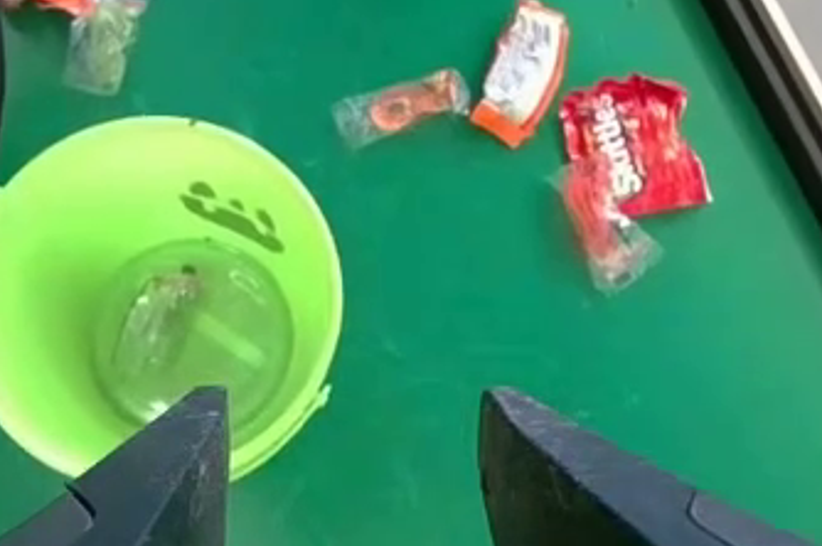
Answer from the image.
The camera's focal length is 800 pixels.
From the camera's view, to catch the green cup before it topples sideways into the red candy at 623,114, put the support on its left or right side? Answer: right
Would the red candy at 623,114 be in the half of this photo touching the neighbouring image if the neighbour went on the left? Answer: no
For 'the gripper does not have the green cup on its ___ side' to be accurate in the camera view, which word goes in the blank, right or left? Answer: right
